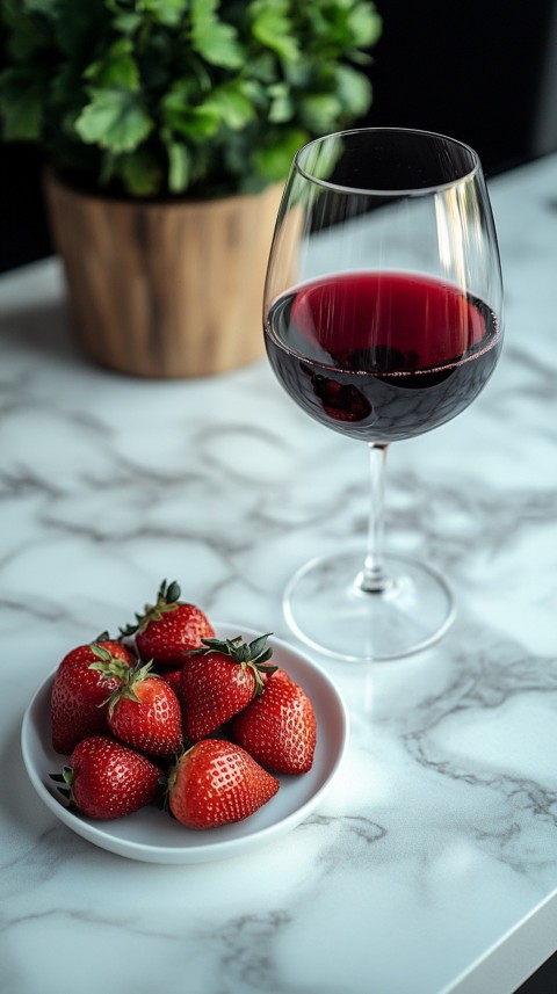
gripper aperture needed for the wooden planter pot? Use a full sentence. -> In reality, the wooden planter pot is 11.6cm wide.
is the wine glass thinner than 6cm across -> no
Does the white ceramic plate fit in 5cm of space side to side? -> no
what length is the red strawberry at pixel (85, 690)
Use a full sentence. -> The longest measurement of the red strawberry at pixel (85, 690) is around 4.9cm.
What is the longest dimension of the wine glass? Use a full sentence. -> End to end, the wine glass spans about 21.8cm.
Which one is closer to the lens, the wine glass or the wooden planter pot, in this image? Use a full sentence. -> The wine glass and the wooden planter pot differ in depth, and the closer of them is the wine glass.
